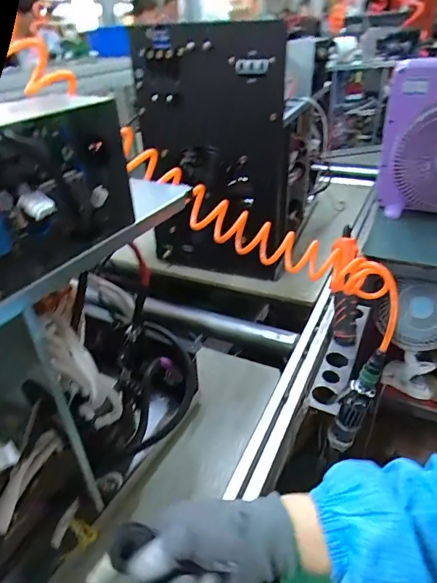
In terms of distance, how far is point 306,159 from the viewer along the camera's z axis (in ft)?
3.06

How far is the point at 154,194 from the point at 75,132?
13.9 cm

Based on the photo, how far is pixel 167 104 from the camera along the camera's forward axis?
723mm

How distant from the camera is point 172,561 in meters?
0.32

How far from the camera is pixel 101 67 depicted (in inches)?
43.29

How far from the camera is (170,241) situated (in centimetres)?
91.1

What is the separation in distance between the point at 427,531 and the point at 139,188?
432 mm

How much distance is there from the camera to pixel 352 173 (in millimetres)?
1395

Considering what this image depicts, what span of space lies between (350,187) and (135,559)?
1.25 m

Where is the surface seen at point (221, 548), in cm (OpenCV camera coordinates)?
(0.2, 20.0, 31.7)

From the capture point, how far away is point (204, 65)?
66.5cm

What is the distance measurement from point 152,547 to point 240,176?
595 millimetres

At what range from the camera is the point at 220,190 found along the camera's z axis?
786 millimetres

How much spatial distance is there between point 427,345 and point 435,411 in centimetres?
18.9

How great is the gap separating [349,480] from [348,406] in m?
0.28

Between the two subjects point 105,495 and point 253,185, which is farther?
point 253,185

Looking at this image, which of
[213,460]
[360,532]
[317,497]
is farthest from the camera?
[213,460]

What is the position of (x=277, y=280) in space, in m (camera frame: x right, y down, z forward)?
(0.125, -0.024, 0.858)

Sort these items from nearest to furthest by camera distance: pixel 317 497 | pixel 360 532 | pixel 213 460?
pixel 360 532, pixel 317 497, pixel 213 460

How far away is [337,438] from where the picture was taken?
2.181 feet

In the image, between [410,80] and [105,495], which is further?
[410,80]

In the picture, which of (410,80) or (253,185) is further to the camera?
(410,80)

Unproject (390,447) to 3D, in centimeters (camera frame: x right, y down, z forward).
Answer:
(47.7, 43.2, 112.8)
